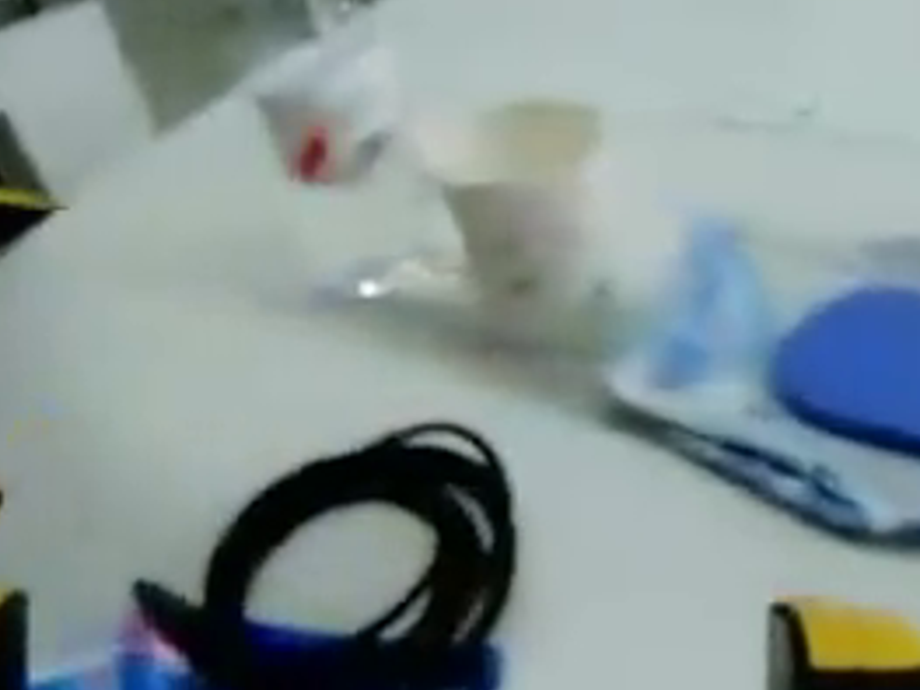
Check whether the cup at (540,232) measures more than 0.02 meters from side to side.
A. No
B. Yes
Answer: B
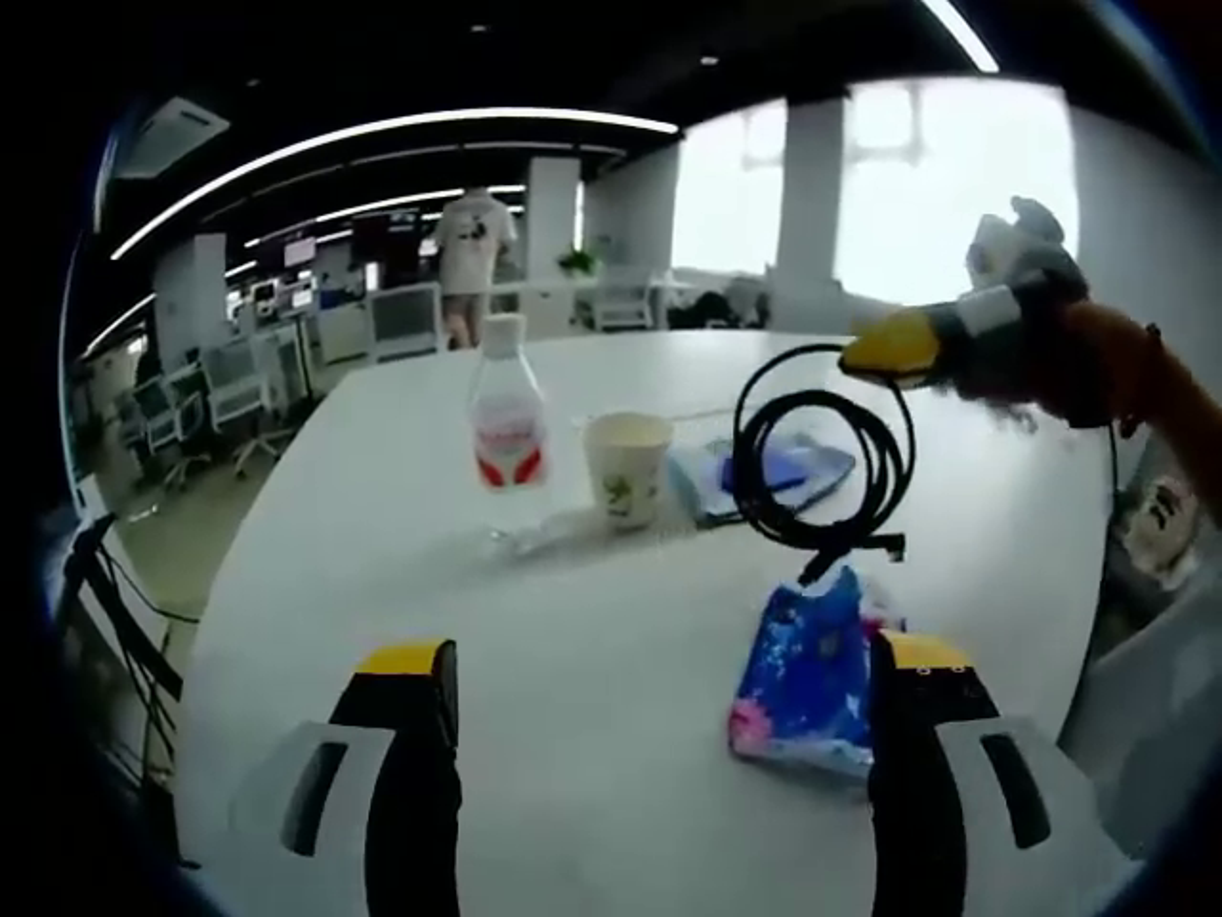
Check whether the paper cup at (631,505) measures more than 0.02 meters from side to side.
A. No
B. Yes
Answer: B
